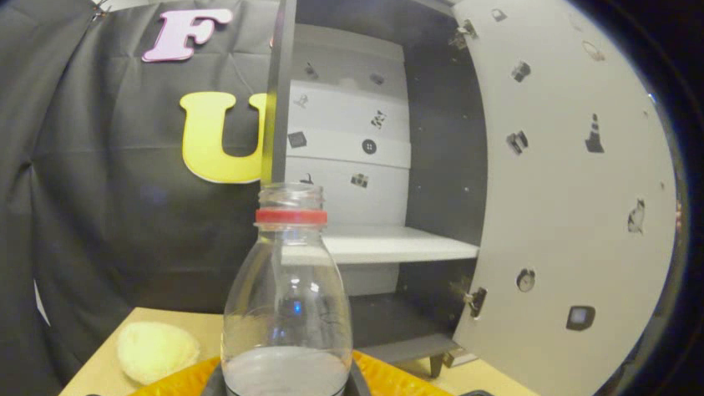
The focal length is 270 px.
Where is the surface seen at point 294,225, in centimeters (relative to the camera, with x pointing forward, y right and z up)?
(10.1, -2.2, -1.2)

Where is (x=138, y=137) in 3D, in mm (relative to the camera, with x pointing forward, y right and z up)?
(553, -577, 217)

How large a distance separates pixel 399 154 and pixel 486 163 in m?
0.280

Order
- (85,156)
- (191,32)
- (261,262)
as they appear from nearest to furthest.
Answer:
(261,262)
(85,156)
(191,32)

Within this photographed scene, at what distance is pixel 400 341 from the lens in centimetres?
42.7

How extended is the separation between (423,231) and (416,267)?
3.94 inches

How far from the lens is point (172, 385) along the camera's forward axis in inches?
2.81

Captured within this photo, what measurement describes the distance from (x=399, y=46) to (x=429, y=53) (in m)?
0.165

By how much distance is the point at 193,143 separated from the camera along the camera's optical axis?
0.622 metres

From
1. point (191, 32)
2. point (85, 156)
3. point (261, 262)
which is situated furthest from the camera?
point (191, 32)

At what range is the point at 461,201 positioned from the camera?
1.697ft

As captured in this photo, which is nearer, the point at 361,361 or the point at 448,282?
the point at 361,361

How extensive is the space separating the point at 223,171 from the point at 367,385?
68.0cm

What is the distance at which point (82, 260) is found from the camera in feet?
1.516

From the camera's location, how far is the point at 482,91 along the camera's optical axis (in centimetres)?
44.2

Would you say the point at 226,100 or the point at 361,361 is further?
the point at 226,100

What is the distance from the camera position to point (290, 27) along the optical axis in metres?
0.285

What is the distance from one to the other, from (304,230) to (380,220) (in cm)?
59.1

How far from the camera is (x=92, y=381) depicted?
0.630 feet

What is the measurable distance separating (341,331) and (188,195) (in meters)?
0.668

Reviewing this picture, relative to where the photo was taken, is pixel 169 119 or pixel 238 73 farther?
pixel 238 73

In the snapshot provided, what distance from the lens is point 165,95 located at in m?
0.600

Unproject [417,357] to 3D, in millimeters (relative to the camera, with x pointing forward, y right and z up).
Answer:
(381, 134, -306)
